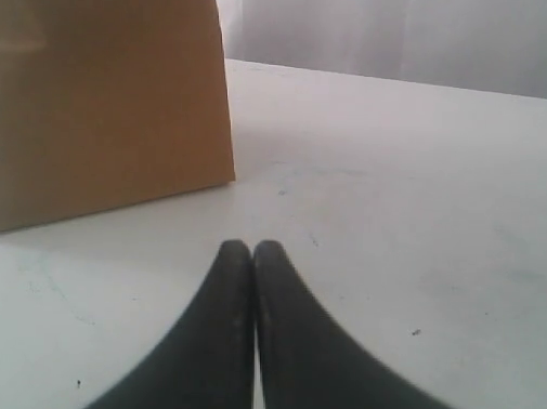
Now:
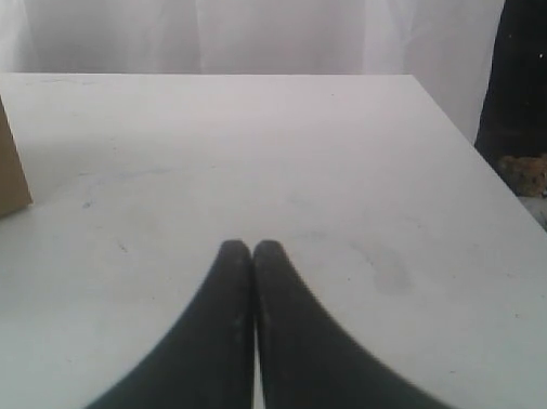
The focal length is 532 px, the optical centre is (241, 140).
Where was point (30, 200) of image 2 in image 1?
[234, 178]
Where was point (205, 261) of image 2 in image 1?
[394, 273]
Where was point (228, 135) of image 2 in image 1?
[426, 148]
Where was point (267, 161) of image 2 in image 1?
[468, 183]
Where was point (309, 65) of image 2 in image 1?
[524, 86]
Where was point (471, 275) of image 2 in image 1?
out of view
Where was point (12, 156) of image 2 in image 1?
[226, 135]
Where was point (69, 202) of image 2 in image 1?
[265, 187]
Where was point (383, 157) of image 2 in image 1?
out of view
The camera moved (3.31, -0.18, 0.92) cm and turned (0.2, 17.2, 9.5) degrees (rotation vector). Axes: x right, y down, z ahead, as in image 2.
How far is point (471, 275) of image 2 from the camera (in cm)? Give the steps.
Match in image 1: out of view, so can't triangulate
Depth ~ 39.4 cm
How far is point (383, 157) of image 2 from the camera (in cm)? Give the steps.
Match in image 1: out of view, so can't triangulate
Depth ~ 54.9 cm
